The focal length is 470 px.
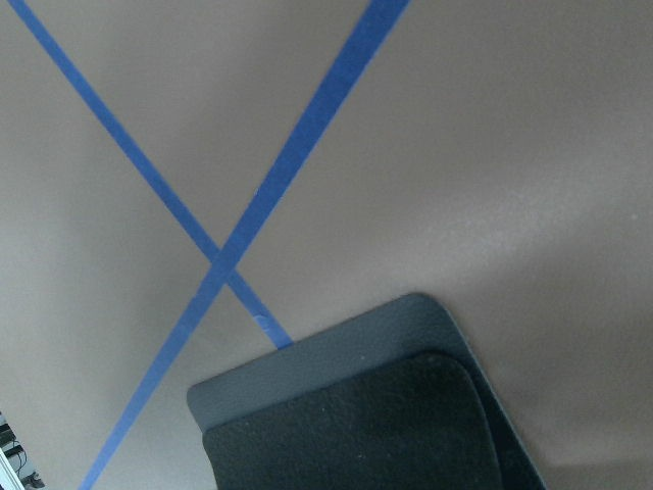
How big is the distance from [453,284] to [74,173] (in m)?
0.216

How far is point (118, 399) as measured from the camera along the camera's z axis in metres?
0.300

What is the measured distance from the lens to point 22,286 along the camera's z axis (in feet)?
1.109

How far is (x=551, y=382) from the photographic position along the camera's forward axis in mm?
136

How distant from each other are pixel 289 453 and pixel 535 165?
15.7cm

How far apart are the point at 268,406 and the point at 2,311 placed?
0.286 metres

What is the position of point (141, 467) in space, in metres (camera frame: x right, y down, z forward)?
(-0.121, 0.146, 0.307)

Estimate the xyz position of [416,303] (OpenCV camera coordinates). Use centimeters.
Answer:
(2.9, 2.0, 15.4)

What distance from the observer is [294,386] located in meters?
0.198

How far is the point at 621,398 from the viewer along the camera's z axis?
4.95 inches

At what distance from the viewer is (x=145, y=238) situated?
234 mm

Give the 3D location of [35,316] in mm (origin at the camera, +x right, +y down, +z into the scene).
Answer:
(-211, 53, 341)

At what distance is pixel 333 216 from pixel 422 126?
45 mm

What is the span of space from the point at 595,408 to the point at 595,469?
0.065 feet

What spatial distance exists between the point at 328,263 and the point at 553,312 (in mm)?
76

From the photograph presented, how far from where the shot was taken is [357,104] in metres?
0.147

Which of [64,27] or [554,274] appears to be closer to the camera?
[554,274]

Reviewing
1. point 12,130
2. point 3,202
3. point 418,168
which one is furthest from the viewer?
point 3,202

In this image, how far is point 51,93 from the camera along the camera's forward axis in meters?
0.252

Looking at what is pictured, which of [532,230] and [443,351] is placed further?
[443,351]

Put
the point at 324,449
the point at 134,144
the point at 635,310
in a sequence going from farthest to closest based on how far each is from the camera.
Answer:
the point at 134,144 → the point at 324,449 → the point at 635,310

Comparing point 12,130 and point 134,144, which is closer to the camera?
point 134,144

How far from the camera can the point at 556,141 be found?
0.118 metres
